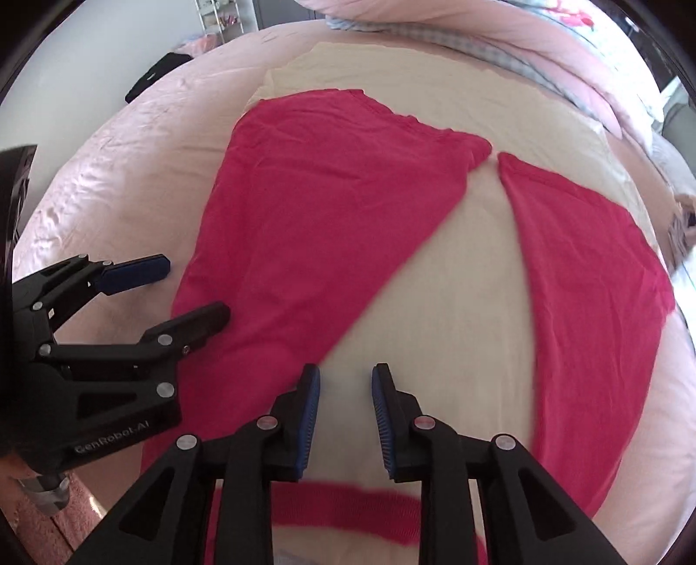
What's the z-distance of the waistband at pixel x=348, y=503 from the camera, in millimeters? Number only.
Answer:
104
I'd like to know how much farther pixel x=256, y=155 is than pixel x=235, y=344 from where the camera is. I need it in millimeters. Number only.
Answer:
42
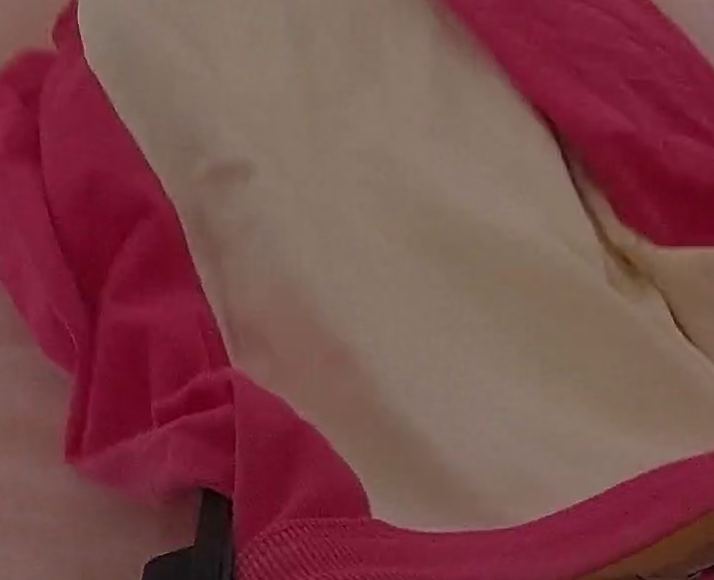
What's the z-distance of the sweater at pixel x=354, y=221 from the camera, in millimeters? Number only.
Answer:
220
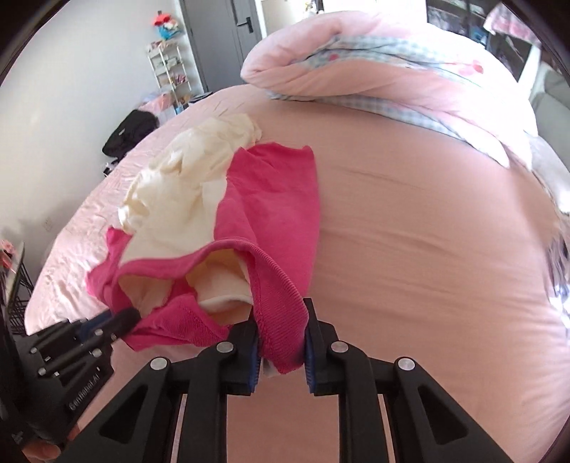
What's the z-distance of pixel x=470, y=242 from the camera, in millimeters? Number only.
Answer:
227
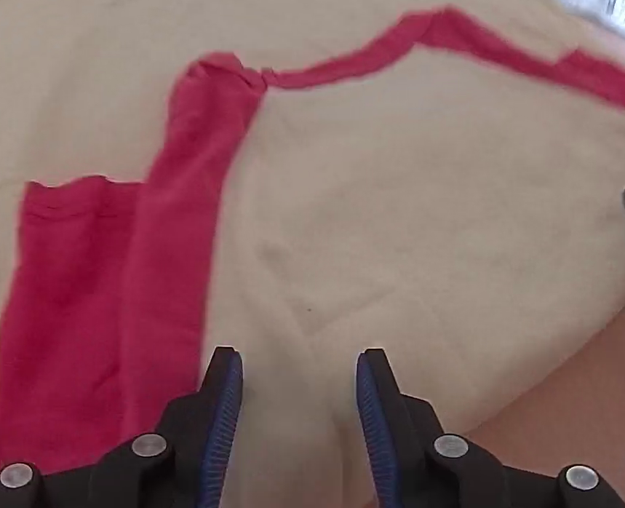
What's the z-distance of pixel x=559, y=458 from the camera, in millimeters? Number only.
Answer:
141
